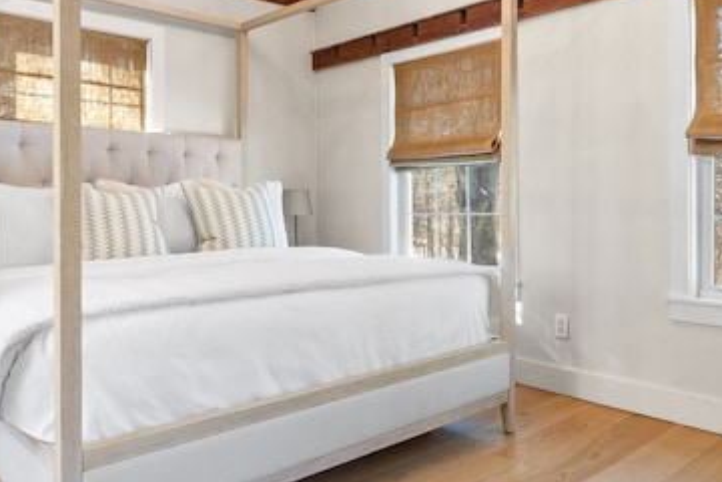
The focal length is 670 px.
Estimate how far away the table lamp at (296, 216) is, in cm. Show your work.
Opposite edges: (296, 188), (298, 245)
True size ~ 38.2 cm
Apparent size = sqrt((298 - 296)**2 + (245 - 188)**2) = 57 px
Depth = focal length * true size / apparent size = 670 * 38.2 / 57 = 449.0 cm
